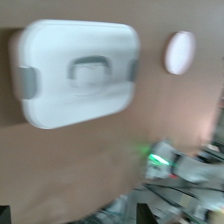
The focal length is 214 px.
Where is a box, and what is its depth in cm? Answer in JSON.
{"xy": [76, 70], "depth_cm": 50.2}
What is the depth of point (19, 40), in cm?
42.0
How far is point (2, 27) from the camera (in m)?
0.51
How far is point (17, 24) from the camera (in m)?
0.53
